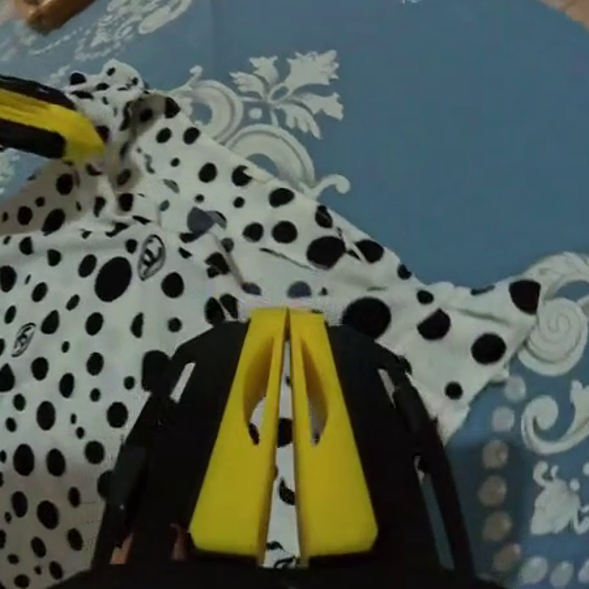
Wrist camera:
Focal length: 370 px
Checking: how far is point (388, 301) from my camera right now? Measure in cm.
23.5 centimetres.
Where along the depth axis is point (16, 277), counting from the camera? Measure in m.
0.324 metres, roughly.
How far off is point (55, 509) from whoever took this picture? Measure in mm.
It's 243 millimetres away.
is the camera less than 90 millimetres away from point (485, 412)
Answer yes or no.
No
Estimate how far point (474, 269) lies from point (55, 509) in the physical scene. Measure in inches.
That's roughly 15.4 inches.
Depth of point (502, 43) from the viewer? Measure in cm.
Maybe 28.7 centimetres.
